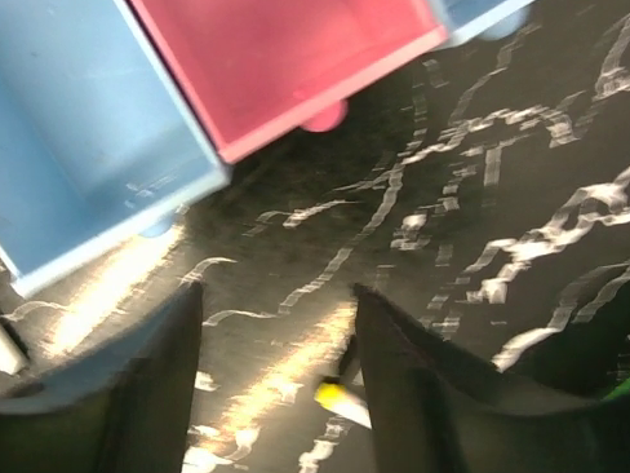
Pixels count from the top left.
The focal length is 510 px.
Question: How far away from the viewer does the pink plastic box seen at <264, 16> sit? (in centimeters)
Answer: 20.7 cm

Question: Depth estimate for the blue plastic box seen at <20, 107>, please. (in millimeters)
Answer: 201 mm

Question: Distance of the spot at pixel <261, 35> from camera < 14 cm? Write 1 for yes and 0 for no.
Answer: 0

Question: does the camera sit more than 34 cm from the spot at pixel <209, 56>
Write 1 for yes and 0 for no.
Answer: 0

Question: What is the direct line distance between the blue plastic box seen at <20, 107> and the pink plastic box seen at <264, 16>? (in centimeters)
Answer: 10.8 cm

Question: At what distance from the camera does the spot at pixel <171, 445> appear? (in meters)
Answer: 0.102 m

